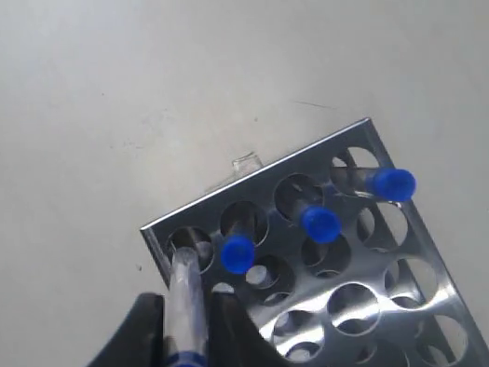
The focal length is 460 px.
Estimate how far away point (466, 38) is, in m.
0.28
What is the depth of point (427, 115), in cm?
27.9
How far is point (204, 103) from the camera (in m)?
0.28
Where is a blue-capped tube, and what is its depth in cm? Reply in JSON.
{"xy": [387, 183], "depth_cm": 15.9}
